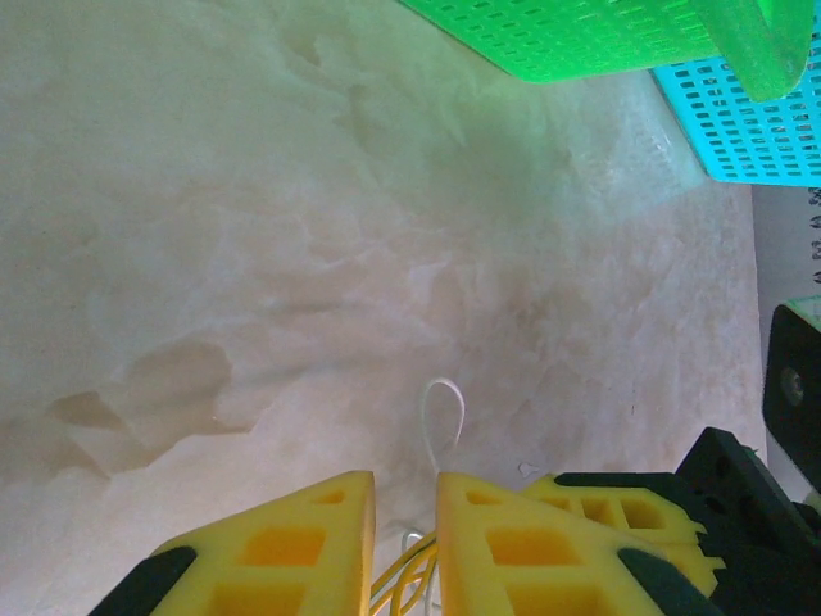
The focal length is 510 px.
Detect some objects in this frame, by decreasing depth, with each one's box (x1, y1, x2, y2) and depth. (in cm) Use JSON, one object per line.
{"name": "blue plastic basket", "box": [654, 0, 821, 186], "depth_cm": 35.0}
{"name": "green plastic basket", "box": [402, 0, 813, 100], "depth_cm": 14.0}

